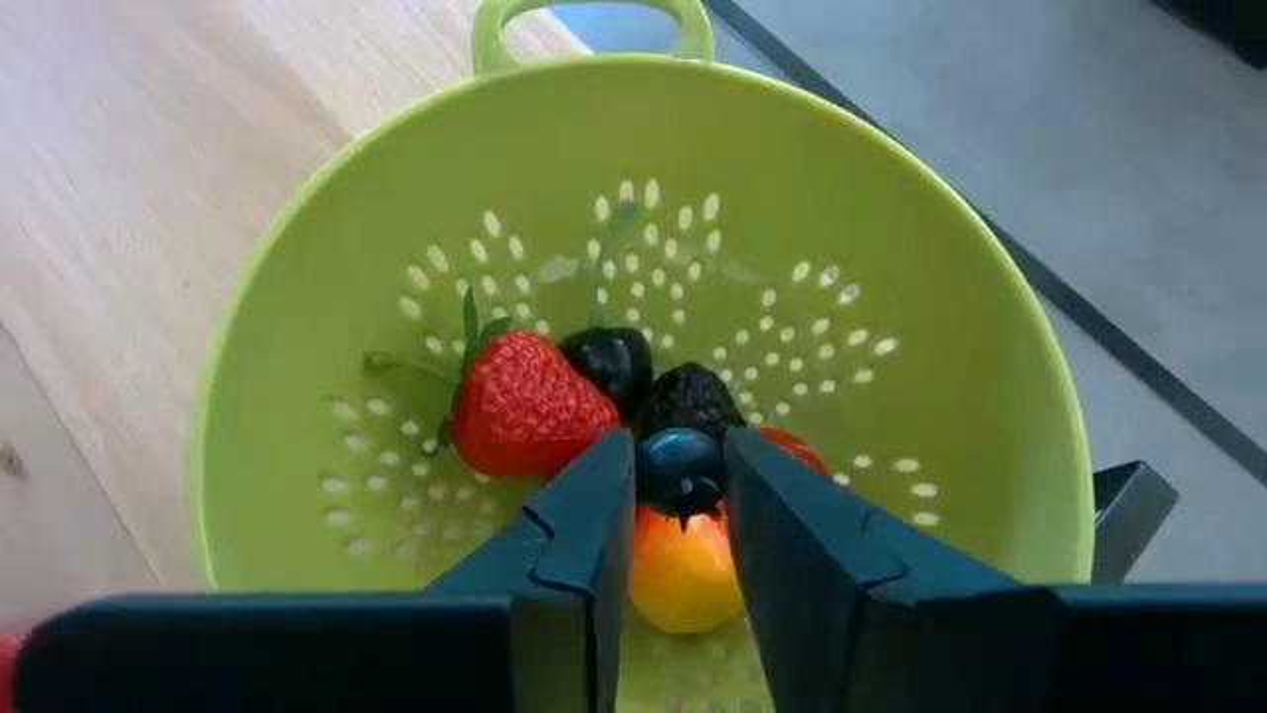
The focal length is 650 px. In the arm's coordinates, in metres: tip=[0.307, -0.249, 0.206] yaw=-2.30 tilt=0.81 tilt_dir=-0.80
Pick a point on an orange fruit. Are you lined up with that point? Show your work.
Orange fruit: at (682, 571)
Going straight down, the gripper lands at: (671, 500)
Error right in the image ~ 0.002 m
Error up in the image ~ -0.013 m
Image right, in the arm's axes = (cos(yaw), sin(yaw)) = (cos(-2.30), sin(-2.30)) = (-0.666, -0.746)
Image up, in the arm's axes = (-sin(yaw), cos(yaw)) = (0.746, -0.666)
Move = error right * image right + error up * image up = 0.002 * (-0.666, -0.746) + (-0.013) * (0.746, -0.666) = (-0.011, 0.007) m
Target = tip + move = (0.307, -0.249) + (-0.011, 0.007) = (0.296, -0.242) m
Distance to move = sqrt((-0.011)**2 + 0.007**2) = 0.013 m
Lined up (within 0.02 m)? 0.013 < 0.02, so yes
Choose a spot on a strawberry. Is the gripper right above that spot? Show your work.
Strawberry: at (527, 405)
Going straight down, the gripper lands at: (671, 500)
Error right in the image ~ -0.030 m
Error up in the image ~ 0.019 m
Image right, in the arm's axes = (cos(yaw), sin(yaw)) = (cos(-2.30), sin(-2.30)) = (-0.666, -0.746)
Image up, in the arm's axes = (-sin(yaw), cos(yaw)) = (0.746, -0.666)
Move = error right * image right + error up * image up = -0.030 * (-0.666, -0.746) + 0.019 * (0.746, -0.666) = (0.034, 0.010) m
Target = tip + move = (0.307, -0.249) + (0.034, 0.010) = (0.341, -0.239) m
Distance to move = sqrt(0.034**2 + 0.010**2) = 0.035 m
Lined up (within 0.02 m)? 0.035 >= 0.02, so no
